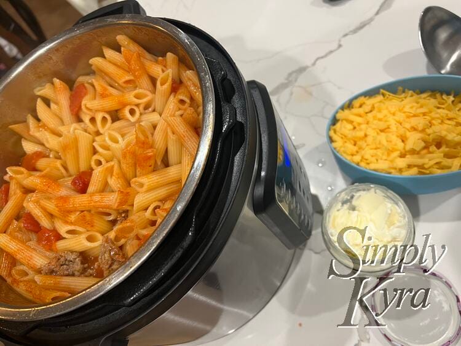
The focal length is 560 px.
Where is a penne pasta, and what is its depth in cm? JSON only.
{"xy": [120, 101], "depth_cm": 42.3}
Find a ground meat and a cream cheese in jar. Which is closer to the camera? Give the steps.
Ground meat: at (66, 265), depth: about 37.8 cm
Cream cheese in jar: at (370, 217), depth: about 43.3 cm
Depths: 37.8 < 43.3
Answer: ground meat
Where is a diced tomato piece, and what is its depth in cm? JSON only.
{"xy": [77, 98], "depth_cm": 44.5}
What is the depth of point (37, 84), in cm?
45.3
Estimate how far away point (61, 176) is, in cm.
43.1
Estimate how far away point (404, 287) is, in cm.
44.8
